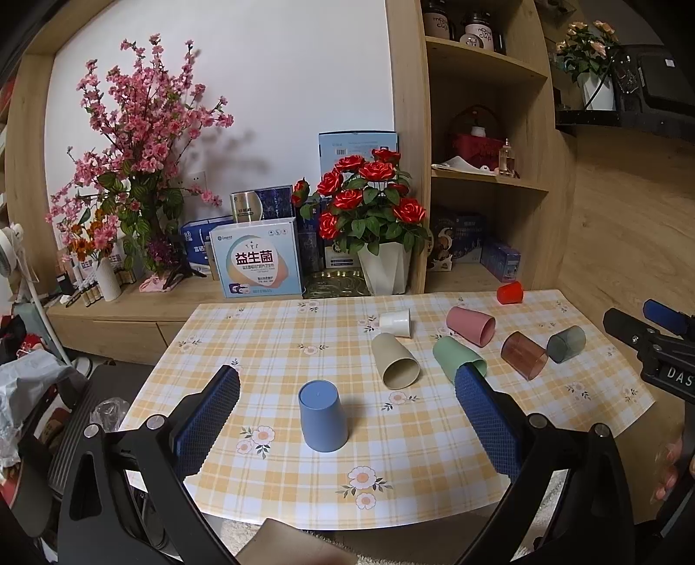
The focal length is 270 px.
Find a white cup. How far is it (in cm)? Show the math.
Location: (392, 322)
Edge pixels: (379, 323), (410, 323)
Size in the image = 410 - 379 = 31 px
True size ≈ 6.8 cm
Distance = focal length * true size / size in the image = 270 * 6.8 / 31 = 59.2 cm
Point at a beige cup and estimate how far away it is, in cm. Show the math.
Location: (396, 356)
Edge pixels: (377, 368), (409, 351)
Size in the image = sqrt((409 - 377)^2 + (368 - 351)^2) = 36 px
True size ≈ 6.3 cm
Distance = focal length * true size / size in the image = 270 * 6.3 / 36 = 47.2 cm
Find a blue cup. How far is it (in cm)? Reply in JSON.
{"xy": [324, 422], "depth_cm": 32.1}
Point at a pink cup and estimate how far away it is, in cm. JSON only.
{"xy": [476, 326], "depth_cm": 52.0}
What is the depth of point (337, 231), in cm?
65.7
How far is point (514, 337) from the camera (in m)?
0.47
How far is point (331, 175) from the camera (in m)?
0.61
